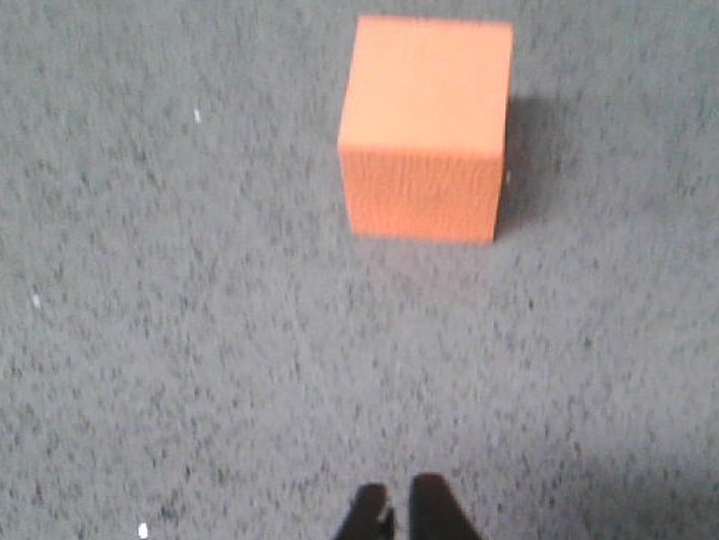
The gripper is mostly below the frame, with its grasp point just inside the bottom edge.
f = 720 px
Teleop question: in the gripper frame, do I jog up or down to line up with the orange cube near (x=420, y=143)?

up

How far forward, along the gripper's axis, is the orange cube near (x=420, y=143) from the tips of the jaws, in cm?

16.3cm

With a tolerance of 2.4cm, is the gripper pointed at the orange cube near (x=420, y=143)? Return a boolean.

false

